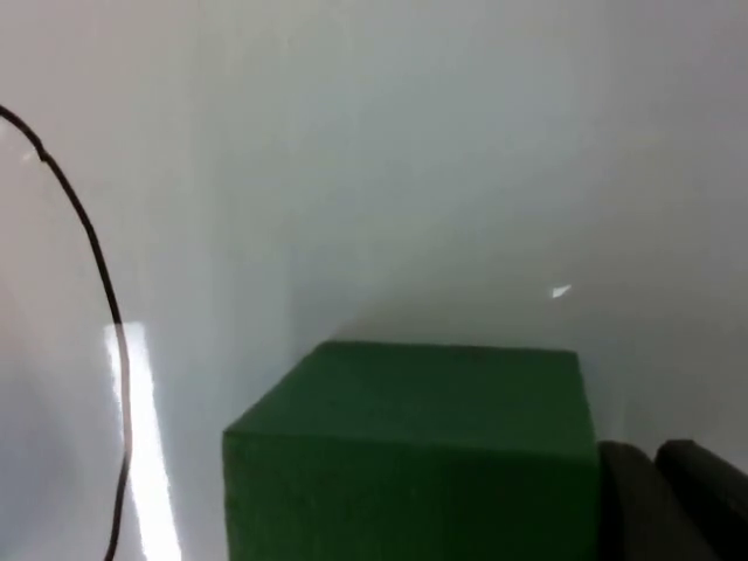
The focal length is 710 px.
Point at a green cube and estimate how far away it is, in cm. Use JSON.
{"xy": [388, 452], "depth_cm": 9.7}
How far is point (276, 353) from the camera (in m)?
0.15
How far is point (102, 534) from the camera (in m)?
0.17
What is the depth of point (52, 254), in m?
0.16
